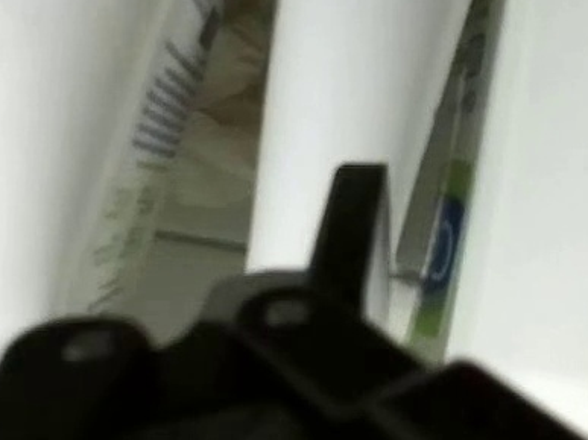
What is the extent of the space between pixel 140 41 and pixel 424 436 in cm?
10.8

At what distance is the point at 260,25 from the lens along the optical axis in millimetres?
283

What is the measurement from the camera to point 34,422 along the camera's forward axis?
10.4cm

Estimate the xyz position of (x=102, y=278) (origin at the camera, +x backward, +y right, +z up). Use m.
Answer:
(-0.204, -0.032, -0.010)

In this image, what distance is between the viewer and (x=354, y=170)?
0.497 ft

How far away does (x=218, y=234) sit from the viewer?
1.150ft

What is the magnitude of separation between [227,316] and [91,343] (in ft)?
0.04

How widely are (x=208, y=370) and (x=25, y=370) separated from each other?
0.058 ft

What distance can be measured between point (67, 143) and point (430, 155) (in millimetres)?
118

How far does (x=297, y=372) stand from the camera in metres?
0.11

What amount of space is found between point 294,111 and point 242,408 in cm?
11.1

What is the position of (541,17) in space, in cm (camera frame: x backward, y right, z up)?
(-25.4, 5.8, 4.7)

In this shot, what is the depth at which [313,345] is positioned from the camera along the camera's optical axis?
0.370 ft

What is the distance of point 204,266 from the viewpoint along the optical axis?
35.1cm

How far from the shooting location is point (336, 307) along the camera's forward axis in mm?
119

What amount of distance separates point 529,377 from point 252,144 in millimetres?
90

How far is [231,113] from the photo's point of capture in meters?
0.28

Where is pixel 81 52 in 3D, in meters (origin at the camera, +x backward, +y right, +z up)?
(-0.171, -0.031, 0.025)
